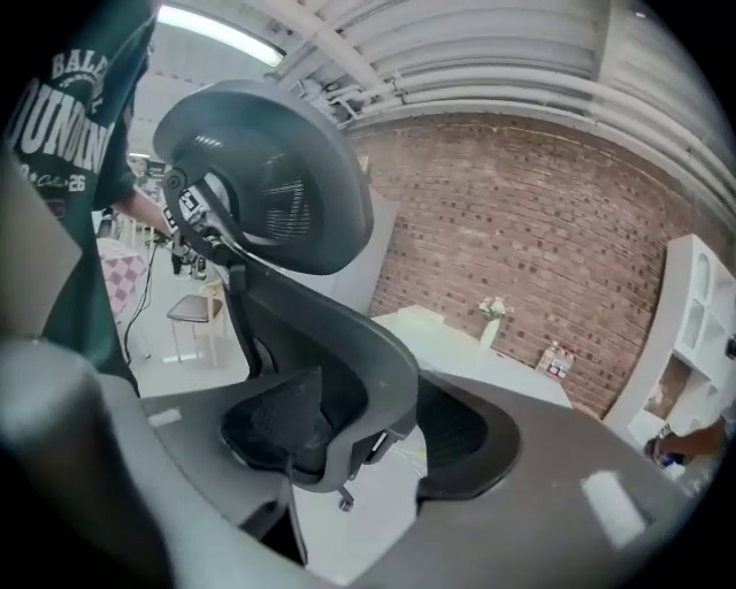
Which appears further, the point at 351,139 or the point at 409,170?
the point at 351,139

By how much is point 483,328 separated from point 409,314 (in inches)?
21.31

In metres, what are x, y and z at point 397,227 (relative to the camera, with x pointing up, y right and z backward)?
(0.534, 0.271, -1.467)

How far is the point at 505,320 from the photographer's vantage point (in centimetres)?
98.4

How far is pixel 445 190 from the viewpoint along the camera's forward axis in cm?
119.6

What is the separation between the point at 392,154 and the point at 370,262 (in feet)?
3.73

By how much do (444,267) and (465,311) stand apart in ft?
1.17

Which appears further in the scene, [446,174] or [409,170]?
[409,170]

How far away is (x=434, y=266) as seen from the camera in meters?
1.29

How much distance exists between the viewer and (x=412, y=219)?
1.38 metres

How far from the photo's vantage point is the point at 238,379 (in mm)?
1031

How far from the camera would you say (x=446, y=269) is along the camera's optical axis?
1230mm

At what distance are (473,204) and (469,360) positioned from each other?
3.482ft

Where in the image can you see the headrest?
(271,171)

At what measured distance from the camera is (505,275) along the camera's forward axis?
38.73 inches

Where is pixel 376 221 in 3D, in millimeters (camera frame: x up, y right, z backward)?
(485, 75, -1218)

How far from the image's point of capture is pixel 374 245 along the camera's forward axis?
130.6 cm

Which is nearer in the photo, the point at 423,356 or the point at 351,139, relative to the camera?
the point at 423,356
